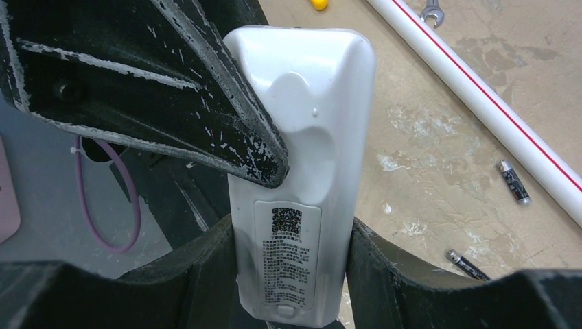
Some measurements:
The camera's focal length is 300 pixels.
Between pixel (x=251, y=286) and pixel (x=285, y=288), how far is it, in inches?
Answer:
approx. 0.6 in
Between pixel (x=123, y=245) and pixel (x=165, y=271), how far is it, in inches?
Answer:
approx. 13.9 in
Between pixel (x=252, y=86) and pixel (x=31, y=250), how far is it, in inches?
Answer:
approx. 19.1 in
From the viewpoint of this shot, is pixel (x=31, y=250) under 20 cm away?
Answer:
no
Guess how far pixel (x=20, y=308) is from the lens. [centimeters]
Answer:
approx. 3.2 cm
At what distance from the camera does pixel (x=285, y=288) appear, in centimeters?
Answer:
approx. 11.8 cm
